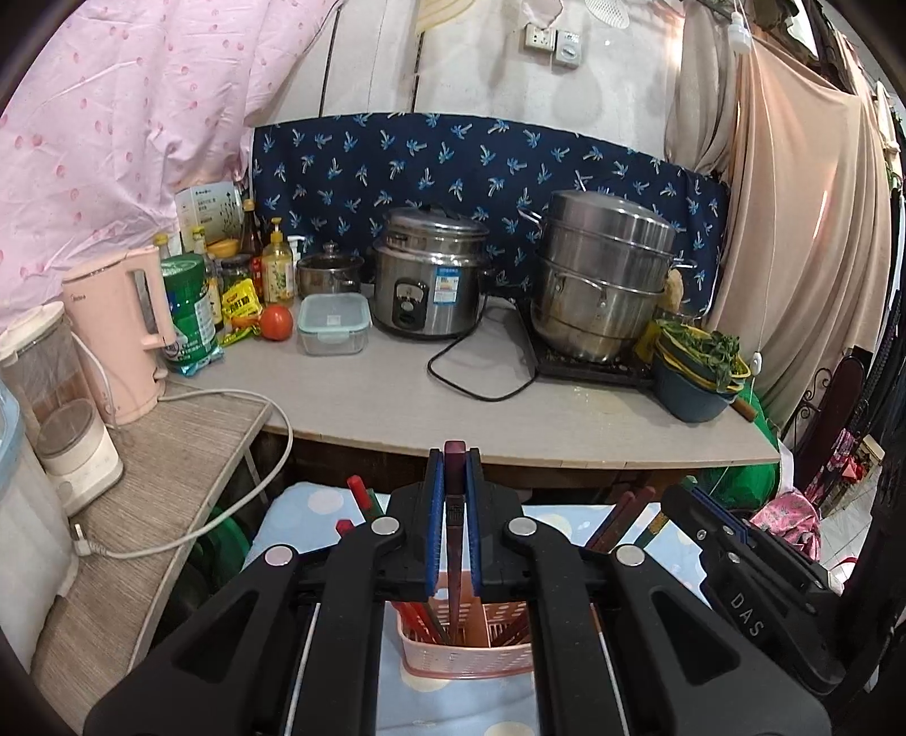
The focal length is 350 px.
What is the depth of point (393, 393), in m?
0.58
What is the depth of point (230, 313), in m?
0.68
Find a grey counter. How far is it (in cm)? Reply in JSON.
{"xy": [451, 397], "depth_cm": 59.0}
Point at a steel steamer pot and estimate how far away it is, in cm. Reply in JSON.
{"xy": [606, 278], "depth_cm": 56.8}
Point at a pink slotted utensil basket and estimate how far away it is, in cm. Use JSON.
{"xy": [470, 657], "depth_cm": 18.8}
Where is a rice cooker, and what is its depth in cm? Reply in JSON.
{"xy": [431, 272], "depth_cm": 65.7}
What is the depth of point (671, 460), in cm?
50.7
